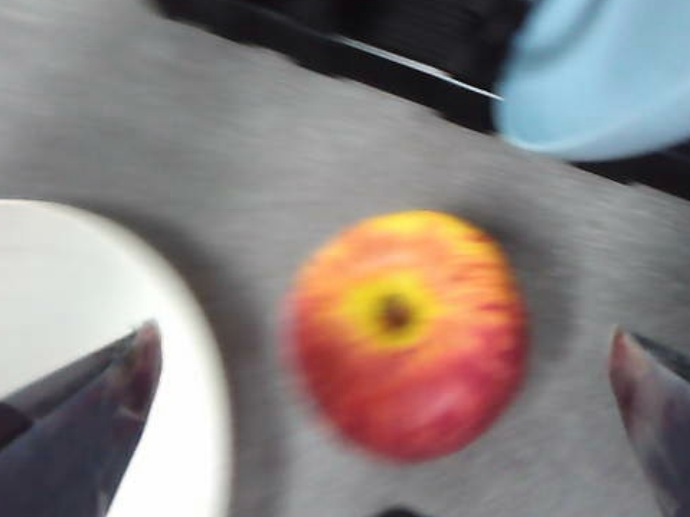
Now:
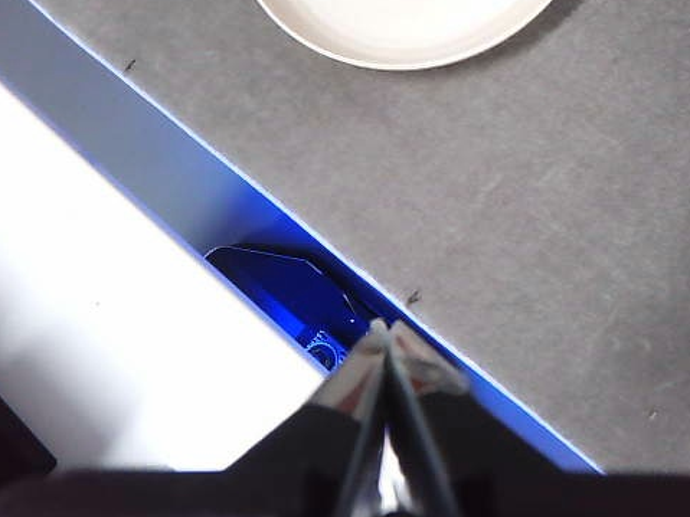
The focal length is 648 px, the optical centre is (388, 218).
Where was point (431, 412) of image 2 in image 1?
on the gripper
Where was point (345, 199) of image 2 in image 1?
out of view
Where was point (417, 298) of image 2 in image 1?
out of view
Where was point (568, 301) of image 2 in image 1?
out of view
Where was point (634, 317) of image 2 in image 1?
out of view
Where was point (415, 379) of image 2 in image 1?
on the gripper
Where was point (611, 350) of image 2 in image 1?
out of view
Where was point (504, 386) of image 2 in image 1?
out of view
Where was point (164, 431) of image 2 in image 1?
out of view
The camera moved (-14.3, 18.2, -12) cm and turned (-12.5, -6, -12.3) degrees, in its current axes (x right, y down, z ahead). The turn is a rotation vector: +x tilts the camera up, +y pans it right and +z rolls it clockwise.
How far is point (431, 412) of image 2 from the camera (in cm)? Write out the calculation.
Match in image 1: it moves with the camera, so can't triangulate
Estimated depth ≈ 9.4 cm
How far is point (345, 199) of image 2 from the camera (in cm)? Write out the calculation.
Match in image 1: out of view, so can't triangulate
Estimated depth ≈ 35.2 cm
